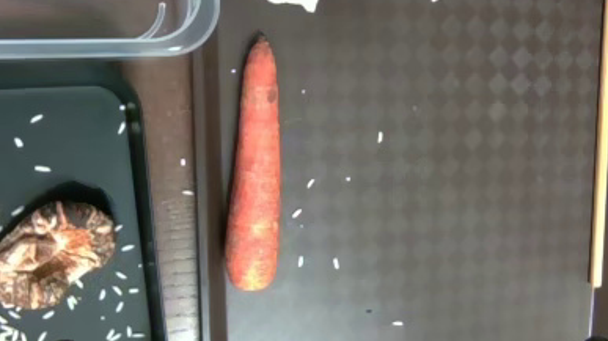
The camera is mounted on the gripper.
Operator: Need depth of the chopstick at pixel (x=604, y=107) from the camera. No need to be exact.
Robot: Roughly 35 cm
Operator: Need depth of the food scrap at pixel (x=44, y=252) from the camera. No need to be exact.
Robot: Roughly 26 cm
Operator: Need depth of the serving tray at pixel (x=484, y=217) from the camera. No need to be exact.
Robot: Roughly 34 cm
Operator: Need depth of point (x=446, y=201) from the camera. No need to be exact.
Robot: Roughly 33 cm
